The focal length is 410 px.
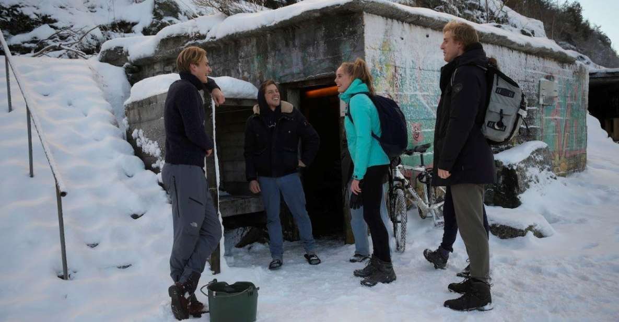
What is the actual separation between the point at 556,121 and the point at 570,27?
2096 cm

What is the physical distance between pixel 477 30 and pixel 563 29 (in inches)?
898

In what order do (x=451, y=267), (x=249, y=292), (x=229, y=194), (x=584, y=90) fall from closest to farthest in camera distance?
(x=249, y=292), (x=451, y=267), (x=229, y=194), (x=584, y=90)

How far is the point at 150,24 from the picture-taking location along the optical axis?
1111cm

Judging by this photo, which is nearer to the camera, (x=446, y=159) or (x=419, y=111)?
(x=446, y=159)

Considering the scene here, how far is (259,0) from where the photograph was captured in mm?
10453

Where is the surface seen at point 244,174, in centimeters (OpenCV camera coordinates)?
(-111, 24, 702)

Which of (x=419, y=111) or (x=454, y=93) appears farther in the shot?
(x=419, y=111)

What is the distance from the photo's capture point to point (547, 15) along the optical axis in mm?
24062

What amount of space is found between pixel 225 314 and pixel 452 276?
2134 millimetres

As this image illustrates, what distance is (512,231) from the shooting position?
4953mm

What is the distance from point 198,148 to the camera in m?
3.21

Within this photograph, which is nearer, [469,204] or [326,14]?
[469,204]

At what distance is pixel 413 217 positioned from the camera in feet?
18.3

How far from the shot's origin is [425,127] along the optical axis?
5949 millimetres

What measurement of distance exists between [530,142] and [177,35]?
631cm

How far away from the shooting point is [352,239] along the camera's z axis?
17.2 feet

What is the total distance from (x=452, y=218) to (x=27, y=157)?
4.74 metres

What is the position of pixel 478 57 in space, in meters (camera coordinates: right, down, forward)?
(1.27, -0.77, 3.09)

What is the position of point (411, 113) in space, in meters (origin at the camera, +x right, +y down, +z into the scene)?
(1.43, -0.66, 5.73)

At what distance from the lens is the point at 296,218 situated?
4711 millimetres

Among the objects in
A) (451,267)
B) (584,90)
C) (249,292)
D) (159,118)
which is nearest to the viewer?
(249,292)

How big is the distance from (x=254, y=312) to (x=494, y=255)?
2715 mm
